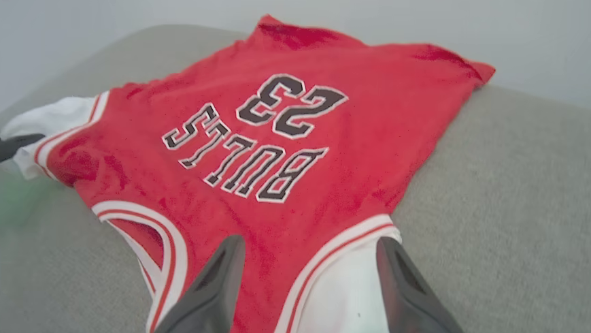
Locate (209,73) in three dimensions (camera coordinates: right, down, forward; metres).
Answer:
(-0.102, -0.110, 0.411)

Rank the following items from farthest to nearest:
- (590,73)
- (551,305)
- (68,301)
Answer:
(590,73) > (68,301) > (551,305)

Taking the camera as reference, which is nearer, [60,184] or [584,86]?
[60,184]

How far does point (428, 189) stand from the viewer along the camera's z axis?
0.261 meters

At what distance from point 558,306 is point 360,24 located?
1.800 feet

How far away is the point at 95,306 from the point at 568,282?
0.330 meters

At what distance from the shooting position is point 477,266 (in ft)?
0.700

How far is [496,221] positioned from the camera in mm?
233

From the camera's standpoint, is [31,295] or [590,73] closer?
[31,295]

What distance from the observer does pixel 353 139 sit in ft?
0.989

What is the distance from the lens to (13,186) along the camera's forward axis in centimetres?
36.7

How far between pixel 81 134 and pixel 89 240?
3.87 inches

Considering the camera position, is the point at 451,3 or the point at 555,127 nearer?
the point at 555,127

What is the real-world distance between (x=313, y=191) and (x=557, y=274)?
0.172 m

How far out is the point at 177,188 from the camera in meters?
0.280

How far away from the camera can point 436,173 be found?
271mm

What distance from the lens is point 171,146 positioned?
1.068 feet

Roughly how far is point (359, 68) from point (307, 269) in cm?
25.3

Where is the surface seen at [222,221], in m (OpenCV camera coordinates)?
(-0.056, 0.042, 0.255)

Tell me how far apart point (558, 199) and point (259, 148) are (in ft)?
0.802

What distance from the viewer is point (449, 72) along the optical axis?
0.368 m

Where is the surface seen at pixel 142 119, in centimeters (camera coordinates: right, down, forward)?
(-15.5, -4.7, 34.6)

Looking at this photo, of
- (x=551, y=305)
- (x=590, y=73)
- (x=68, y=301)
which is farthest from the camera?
(x=590, y=73)
